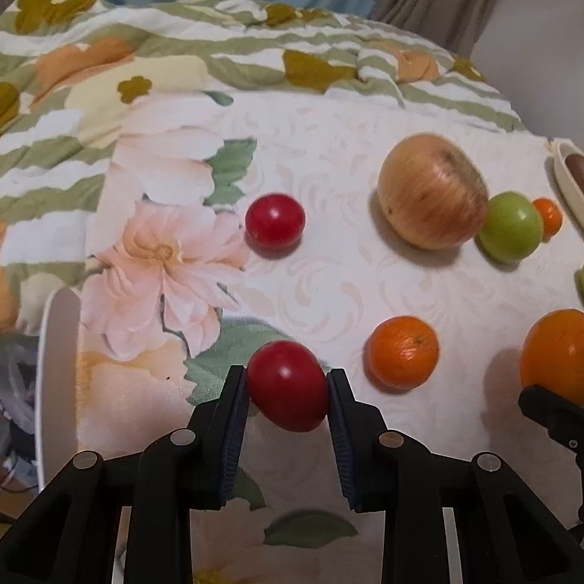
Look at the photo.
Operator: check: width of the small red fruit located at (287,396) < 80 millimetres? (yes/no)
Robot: yes
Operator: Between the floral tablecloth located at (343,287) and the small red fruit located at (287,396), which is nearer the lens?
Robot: the small red fruit
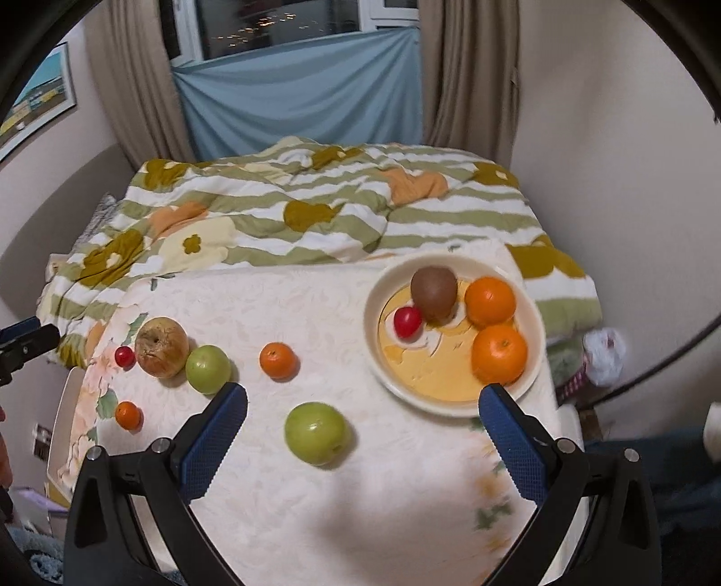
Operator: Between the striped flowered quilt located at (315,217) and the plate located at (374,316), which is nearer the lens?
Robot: the plate
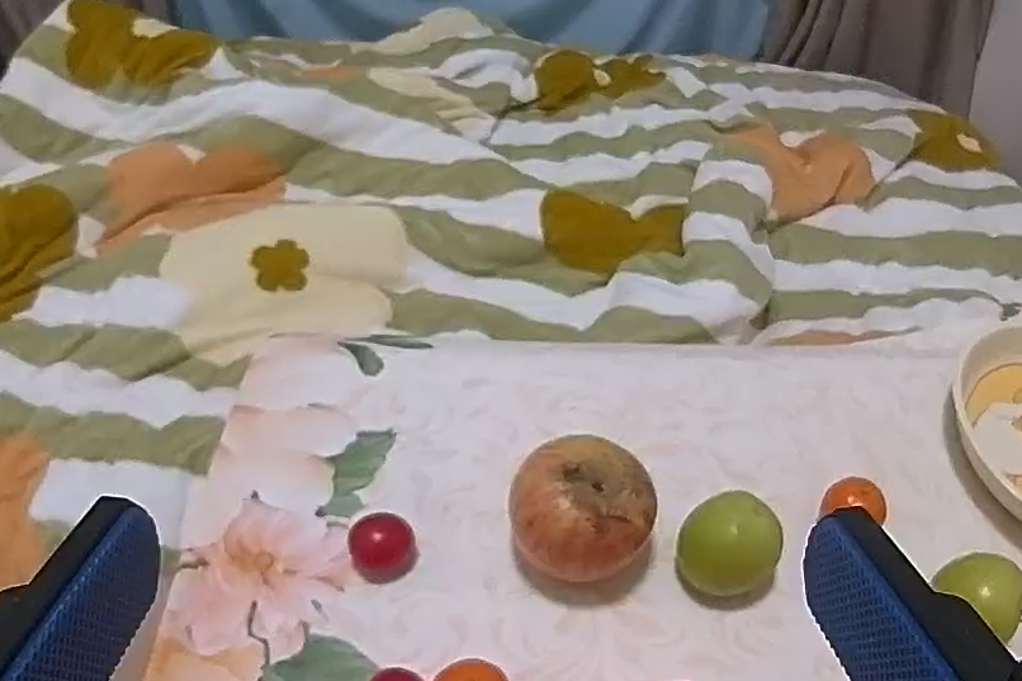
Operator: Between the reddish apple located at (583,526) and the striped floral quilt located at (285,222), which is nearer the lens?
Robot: the reddish apple
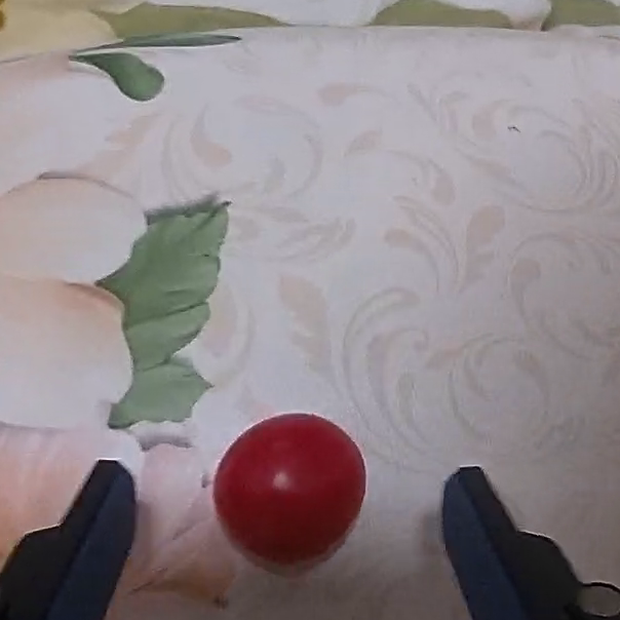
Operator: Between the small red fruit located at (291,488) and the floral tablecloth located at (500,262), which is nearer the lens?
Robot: the small red fruit
